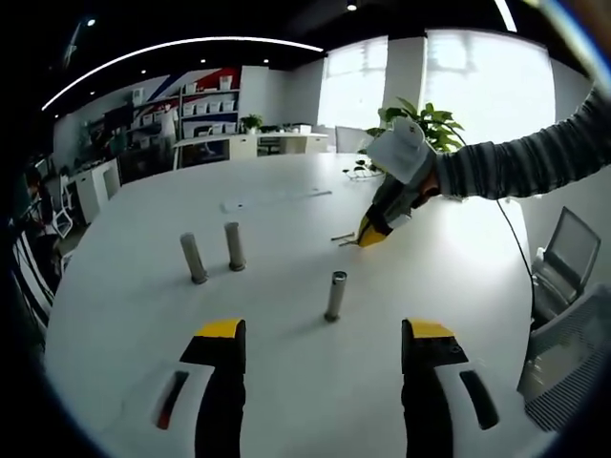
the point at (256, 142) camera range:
264 centimetres.
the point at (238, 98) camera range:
398 centimetres.
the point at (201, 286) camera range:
22 centimetres.
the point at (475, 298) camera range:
23 centimetres.
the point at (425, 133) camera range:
62 centimetres.
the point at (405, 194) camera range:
25 centimetres.
